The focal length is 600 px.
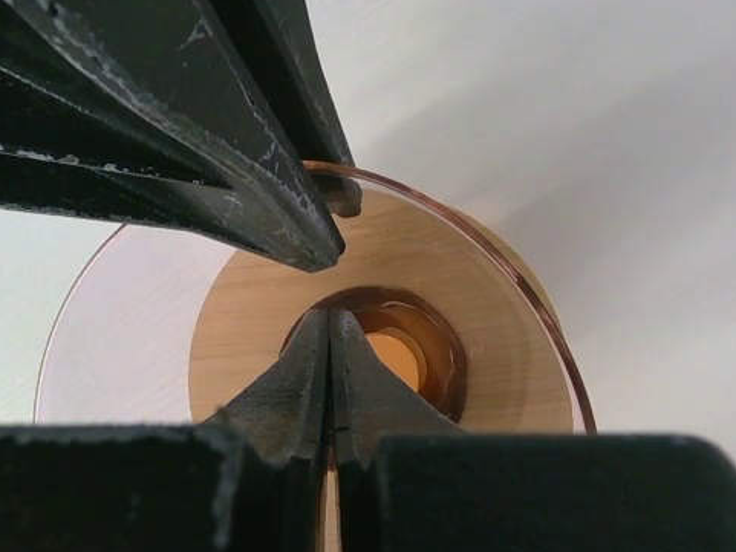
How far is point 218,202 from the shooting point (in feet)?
0.334

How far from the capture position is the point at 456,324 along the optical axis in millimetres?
186

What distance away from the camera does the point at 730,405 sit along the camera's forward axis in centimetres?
30.2

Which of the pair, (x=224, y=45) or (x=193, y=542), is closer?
(x=193, y=542)

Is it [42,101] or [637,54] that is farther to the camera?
[637,54]

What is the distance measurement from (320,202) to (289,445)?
0.053 meters

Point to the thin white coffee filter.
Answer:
(121,344)

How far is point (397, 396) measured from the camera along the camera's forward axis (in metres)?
0.092

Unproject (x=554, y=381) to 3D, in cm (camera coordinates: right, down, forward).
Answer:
(5.6, 3.2, 18.5)

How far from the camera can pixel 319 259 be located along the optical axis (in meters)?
0.120

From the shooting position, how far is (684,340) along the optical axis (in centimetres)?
30.6

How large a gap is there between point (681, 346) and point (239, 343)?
0.757ft

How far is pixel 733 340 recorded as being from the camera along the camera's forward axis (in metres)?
0.304

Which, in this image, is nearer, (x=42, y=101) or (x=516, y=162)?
(x=42, y=101)

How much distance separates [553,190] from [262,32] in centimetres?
25.7

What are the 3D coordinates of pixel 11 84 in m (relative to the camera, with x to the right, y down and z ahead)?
(-0.050, -0.027, 0.080)

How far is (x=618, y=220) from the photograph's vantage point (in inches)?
12.32

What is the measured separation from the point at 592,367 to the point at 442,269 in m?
0.165
